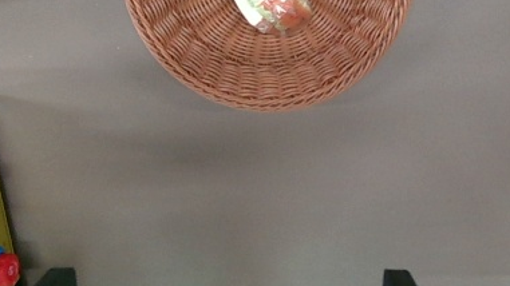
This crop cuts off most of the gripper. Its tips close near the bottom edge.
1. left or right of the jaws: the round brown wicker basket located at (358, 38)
That's right.
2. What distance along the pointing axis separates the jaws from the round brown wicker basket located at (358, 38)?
Around 41.0 cm forward.
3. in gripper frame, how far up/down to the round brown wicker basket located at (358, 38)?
Move the gripper 6.4 cm up.
